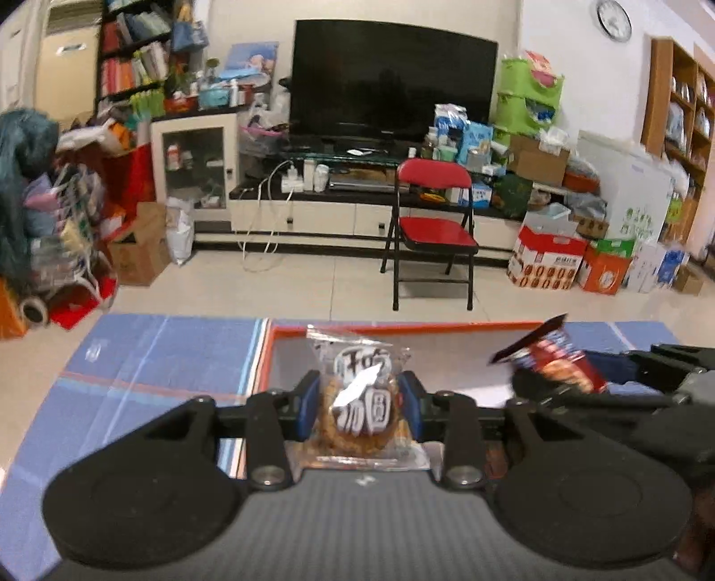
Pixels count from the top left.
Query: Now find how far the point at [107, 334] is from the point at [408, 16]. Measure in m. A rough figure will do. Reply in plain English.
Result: As the crow flies, the point at [408, 16] to the point at [107, 334] is 2.1 m.
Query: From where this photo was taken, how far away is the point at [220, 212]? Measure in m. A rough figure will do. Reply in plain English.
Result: Relative to the camera, the point at [220, 212] sits at a depth of 1.5 m.
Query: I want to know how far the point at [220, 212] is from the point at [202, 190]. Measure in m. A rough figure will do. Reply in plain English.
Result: As the crow flies, the point at [220, 212] to the point at [202, 190] is 0.2 m.
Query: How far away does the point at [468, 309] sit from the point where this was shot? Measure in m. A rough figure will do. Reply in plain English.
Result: The point at [468, 309] lies at roughly 1.3 m from the camera.
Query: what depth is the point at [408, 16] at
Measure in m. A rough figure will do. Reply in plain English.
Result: The point at [408, 16] sits 1.4 m from the camera.
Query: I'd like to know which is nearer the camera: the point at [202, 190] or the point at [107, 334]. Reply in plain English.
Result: Weighing the point at [202, 190] against the point at [107, 334] for camera distance, the nearer is the point at [107, 334].
